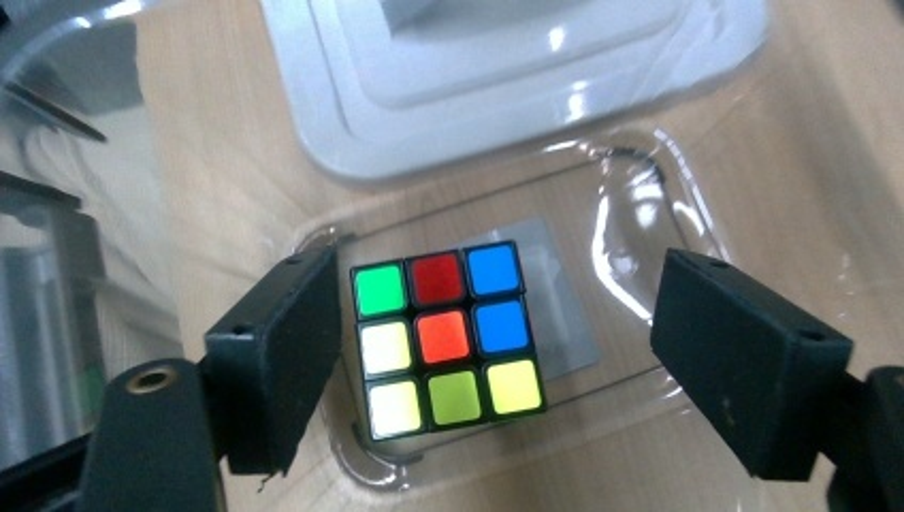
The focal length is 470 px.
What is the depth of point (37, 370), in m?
0.217
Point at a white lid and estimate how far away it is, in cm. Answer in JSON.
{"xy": [512, 97], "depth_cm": 22.9}
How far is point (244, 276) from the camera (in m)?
0.214
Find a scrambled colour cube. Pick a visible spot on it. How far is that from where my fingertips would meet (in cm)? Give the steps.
Where the fingertips would meet: pixel (487, 282), depth ≈ 11.2 cm
Scrambled colour cube: pixel (446, 344), depth ≈ 14.7 cm
Forward = object depth − fingertip depth = 14.7 − 11.2 = 3.5 cm
Right of the fingertips ≈ -1.0 cm
Down from the fingertips ≈ 2.2 cm
Distance = √(forward² + right² + down²) = √(3.5² + (-1.0)² + 2.2²) = 4.3 cm
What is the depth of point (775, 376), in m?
0.070
